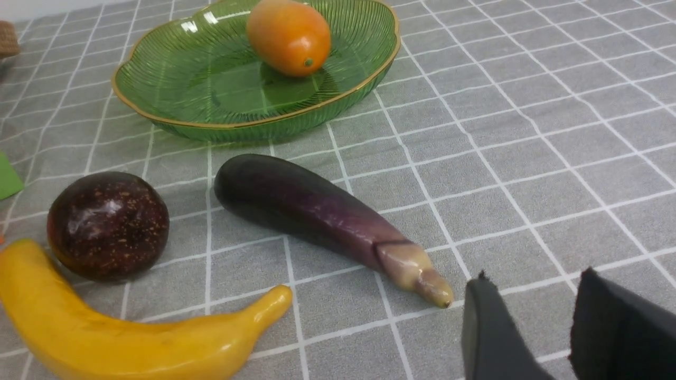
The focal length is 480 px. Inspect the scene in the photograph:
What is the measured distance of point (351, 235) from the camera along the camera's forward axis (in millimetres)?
255

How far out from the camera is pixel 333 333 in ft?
0.806

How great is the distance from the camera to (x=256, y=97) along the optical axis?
1.412 ft

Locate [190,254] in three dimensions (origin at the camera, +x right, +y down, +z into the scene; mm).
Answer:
(-98, 35, 298)

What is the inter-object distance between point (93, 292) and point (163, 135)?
0.519 ft

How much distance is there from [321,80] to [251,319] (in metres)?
0.263

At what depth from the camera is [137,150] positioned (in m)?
0.389

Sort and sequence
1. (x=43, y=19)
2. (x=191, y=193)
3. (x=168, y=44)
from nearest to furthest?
(x=191, y=193), (x=168, y=44), (x=43, y=19)

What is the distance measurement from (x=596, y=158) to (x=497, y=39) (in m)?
0.185

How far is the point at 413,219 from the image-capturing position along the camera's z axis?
297 mm

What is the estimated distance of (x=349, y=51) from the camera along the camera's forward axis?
18.15 inches

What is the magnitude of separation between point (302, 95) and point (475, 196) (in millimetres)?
191

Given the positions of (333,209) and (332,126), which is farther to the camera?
(332,126)

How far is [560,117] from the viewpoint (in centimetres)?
35.4

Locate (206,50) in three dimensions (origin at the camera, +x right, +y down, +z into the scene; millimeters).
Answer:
(-143, -150, 485)

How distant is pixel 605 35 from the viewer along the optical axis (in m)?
0.433

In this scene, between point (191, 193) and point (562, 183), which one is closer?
point (562, 183)

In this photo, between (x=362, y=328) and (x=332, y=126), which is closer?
(x=362, y=328)

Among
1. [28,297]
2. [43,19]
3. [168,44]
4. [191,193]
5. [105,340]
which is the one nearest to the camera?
[105,340]

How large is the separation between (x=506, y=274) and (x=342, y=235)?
0.091m

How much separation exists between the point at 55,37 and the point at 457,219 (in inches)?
22.32

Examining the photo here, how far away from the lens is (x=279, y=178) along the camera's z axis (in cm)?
28.4

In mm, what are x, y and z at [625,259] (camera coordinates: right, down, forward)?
(148, 32, 257)
